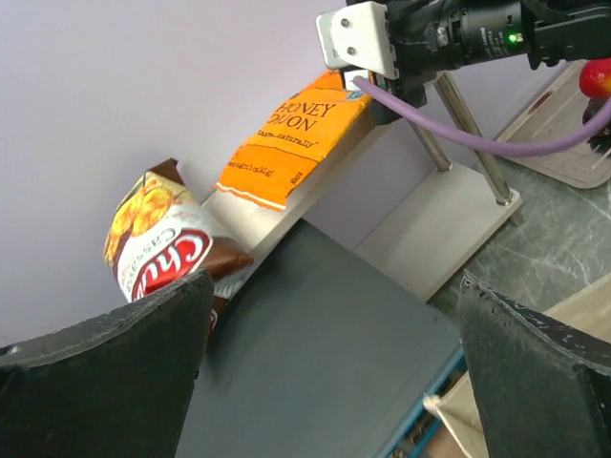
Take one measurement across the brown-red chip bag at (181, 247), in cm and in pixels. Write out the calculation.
Actual size ≈ 12.2 cm
Edges: (124, 293), (216, 221)
Apparent size = √((216 − 124)² + (293 − 221)²) = 117 px
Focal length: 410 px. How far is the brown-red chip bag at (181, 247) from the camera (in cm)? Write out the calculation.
Distance = focal length × actual size ÷ apparent size = 410 × 12.2 ÷ 117 = 42.8 cm
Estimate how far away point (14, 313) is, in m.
0.577
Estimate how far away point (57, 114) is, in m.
0.503
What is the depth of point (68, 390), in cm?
7.0
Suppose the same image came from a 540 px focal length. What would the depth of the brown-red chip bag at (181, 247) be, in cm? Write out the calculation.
Distance = focal length × actual size ÷ apparent size = 540 × 12.2 ÷ 117 = 56.3 cm
